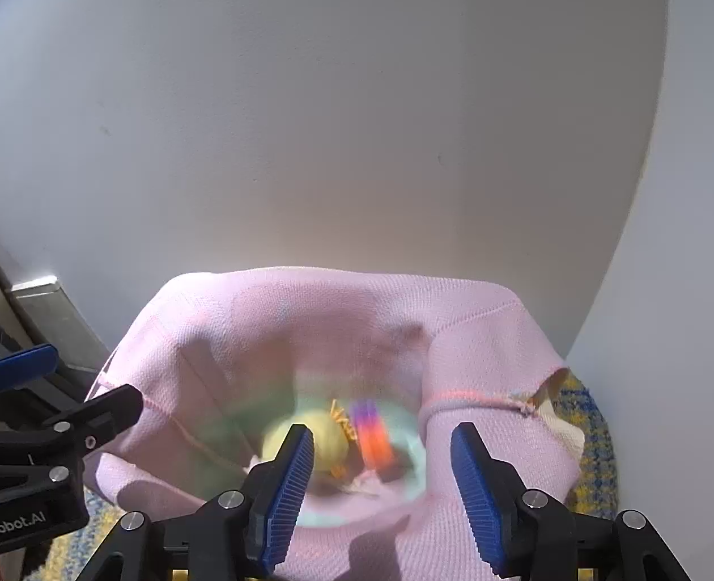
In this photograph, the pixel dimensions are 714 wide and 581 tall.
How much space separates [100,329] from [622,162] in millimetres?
832

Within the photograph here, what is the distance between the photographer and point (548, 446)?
0.14m

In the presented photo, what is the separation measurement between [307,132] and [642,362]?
376 millimetres

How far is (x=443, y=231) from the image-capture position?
13.47 inches

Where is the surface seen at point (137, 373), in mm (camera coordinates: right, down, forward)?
(-157, 52, 208)

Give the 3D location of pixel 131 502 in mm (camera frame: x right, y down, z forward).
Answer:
(-132, 111, 139)

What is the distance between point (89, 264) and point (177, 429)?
1.303ft

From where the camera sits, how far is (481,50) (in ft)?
0.73

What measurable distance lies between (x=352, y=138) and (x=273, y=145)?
74 millimetres

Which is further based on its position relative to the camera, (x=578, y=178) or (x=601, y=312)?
(x=601, y=312)

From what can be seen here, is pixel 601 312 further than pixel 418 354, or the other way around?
pixel 601 312

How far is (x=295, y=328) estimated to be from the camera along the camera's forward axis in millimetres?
256

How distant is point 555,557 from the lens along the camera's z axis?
0.04 metres

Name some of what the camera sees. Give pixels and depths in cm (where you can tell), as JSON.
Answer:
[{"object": "pale yellow plush", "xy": [321, 440]}, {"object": "small orange-and-purple cube toy", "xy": [371, 436], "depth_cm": 26.1}, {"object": "pink fabric basket", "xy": [490, 350], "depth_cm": 18.7}]

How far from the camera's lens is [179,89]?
26.8 cm

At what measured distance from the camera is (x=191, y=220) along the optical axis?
1.211ft

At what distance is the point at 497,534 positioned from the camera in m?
0.06

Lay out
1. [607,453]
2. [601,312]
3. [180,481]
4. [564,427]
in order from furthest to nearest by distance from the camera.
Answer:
[601,312]
[607,453]
[180,481]
[564,427]
